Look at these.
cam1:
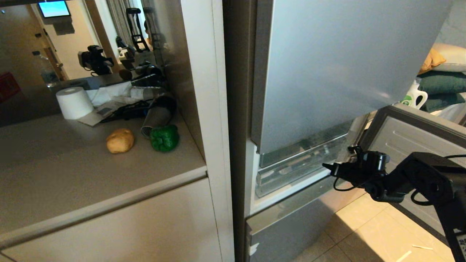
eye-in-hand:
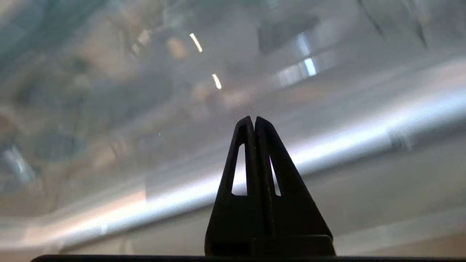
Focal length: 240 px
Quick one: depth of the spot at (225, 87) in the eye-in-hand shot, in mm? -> 229
